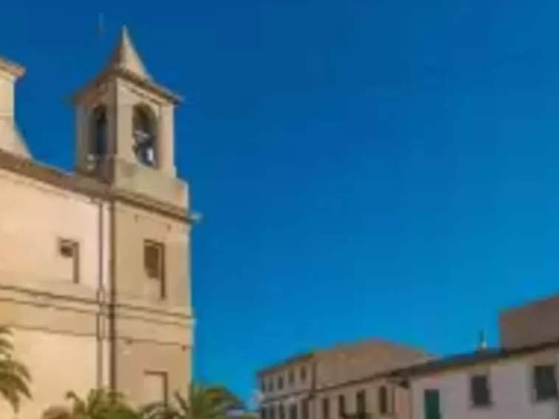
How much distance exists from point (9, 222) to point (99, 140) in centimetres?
835

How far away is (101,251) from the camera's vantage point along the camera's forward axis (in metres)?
34.8

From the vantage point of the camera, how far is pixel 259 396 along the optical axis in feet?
222

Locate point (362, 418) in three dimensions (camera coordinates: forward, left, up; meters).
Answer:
(46.60, -4.59, -11.64)

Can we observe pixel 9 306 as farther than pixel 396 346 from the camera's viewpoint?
No

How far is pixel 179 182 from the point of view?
39.7m

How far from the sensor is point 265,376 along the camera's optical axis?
67.0 metres

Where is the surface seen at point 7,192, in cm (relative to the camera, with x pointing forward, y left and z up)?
(3204, 1046, 66)

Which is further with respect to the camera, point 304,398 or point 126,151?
point 304,398

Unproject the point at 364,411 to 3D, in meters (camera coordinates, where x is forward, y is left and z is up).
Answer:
(47.10, -4.76, -11.35)

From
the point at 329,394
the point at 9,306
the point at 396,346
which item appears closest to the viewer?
the point at 9,306

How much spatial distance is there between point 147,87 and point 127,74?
51.6 inches

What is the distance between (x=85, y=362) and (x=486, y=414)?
15752 mm

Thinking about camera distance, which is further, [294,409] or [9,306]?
[294,409]

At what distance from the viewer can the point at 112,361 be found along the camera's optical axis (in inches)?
1332

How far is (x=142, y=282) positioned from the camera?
36164mm

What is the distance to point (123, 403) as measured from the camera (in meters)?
32.2

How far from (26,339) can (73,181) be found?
7.11 meters

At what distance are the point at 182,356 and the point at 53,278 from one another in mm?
7483

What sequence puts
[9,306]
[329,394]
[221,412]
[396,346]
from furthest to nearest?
[396,346] → [329,394] → [221,412] → [9,306]

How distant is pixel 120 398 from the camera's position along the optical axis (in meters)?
32.3

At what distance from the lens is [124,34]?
135ft

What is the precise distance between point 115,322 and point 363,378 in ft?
61.4
